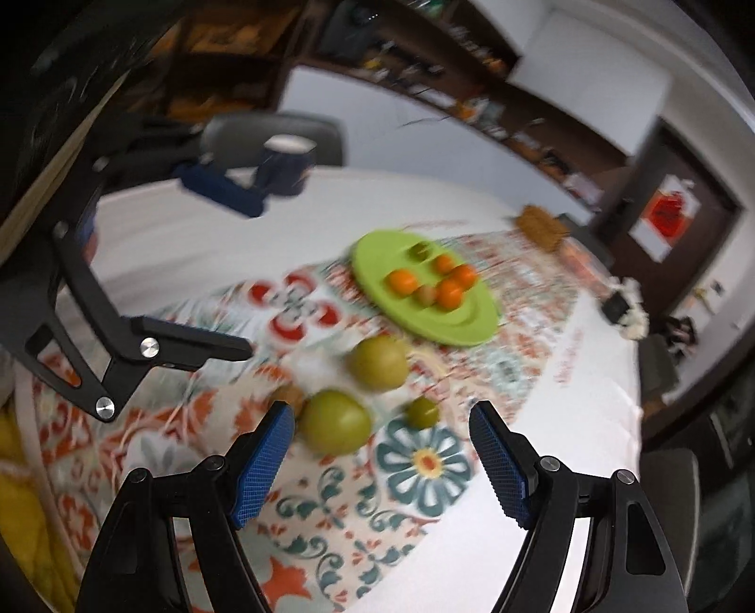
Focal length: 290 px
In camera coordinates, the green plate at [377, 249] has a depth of 39.2 cm.
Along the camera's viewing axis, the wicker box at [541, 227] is 81.7 cm out.
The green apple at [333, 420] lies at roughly 17.9 cm from the camera.
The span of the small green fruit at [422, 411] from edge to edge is 3.0 cm.
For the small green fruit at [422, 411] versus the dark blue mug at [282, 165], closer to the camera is the small green fruit.
